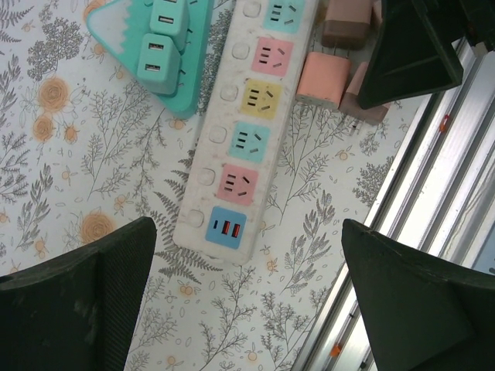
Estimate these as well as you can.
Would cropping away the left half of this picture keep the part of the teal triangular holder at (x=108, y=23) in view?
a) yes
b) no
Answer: b
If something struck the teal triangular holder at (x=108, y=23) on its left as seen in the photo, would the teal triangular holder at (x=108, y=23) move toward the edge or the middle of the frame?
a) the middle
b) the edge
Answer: a
